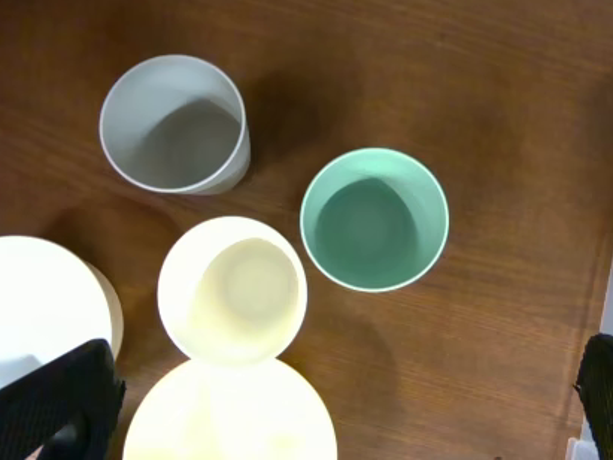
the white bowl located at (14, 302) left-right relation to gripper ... Left
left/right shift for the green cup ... 15 millimeters to the right
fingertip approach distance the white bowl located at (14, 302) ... 183 millimeters
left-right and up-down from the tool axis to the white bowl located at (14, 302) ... 226 millimeters to the left, 134 millimeters down
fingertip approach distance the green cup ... 226 millimeters
